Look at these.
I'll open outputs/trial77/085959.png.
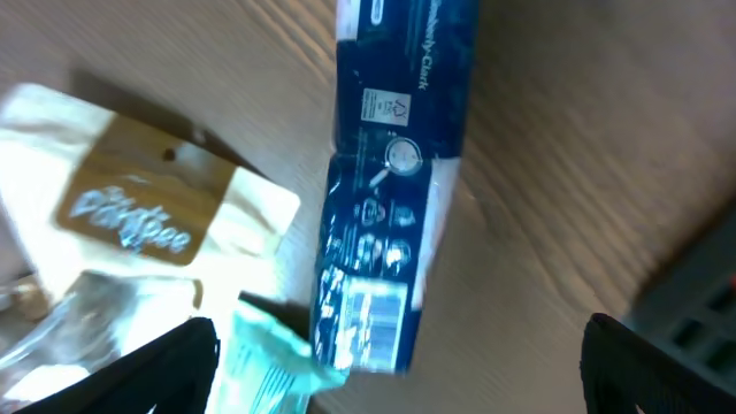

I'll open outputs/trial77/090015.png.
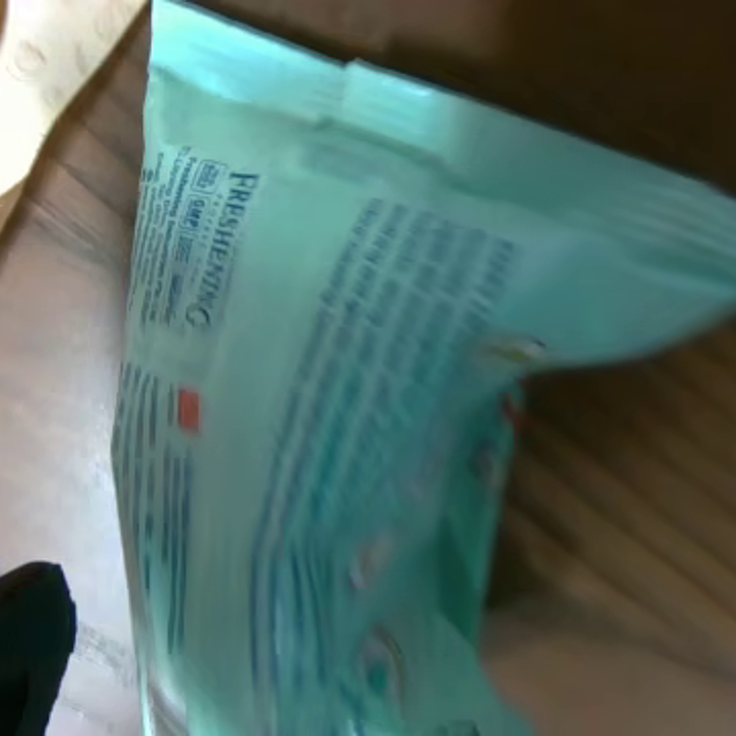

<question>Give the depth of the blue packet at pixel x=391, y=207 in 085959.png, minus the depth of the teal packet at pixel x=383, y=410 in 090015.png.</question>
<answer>9.6 centimeters.</answer>
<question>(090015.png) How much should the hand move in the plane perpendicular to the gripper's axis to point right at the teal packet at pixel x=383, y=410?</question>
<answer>Right by 0.1 centimeters / up by 3.4 centimeters.</answer>
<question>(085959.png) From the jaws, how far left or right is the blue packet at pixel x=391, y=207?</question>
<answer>Right by 1.1 centimeters.</answer>
